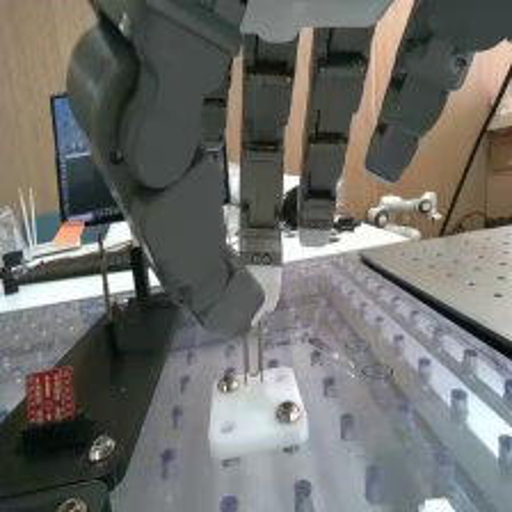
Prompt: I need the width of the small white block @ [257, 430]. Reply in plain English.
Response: The estimated width of the small white block @ [257, 430] is 4 cm.

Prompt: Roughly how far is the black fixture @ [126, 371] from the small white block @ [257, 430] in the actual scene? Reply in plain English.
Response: The distance from the black fixture @ [126, 371] to the small white block @ [257, 430] is 9 cm.

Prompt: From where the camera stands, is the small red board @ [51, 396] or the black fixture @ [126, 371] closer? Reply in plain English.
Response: Checking the small red board @ [51, 396] against the black fixture @ [126, 371], the one with less depth is the small red board.

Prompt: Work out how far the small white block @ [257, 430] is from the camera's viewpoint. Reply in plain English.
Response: In this image, the depth of the small white block @ [257, 430] is roughly 12 cm.

